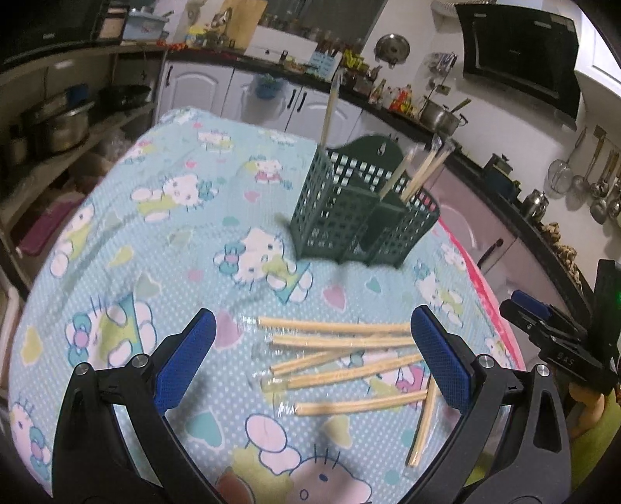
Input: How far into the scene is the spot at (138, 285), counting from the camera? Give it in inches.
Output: 7.1 in
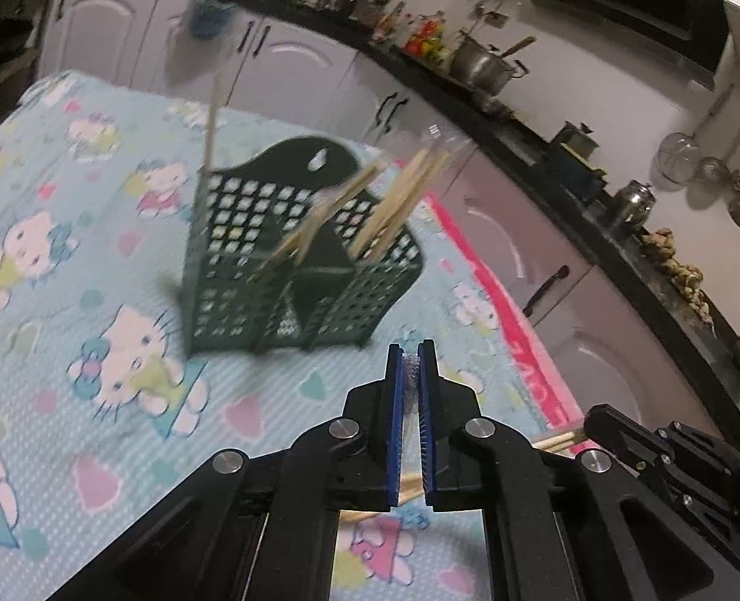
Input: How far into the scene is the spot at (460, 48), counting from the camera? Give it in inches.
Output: 42.0 in
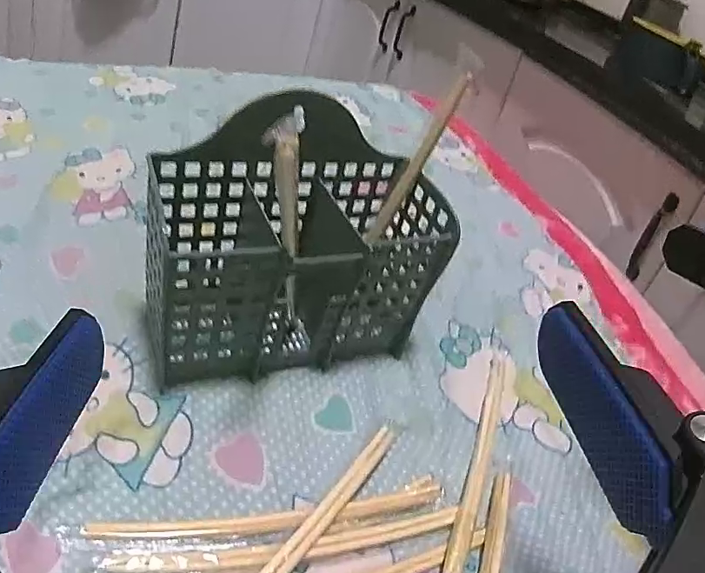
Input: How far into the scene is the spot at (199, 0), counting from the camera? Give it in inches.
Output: 49.4 in
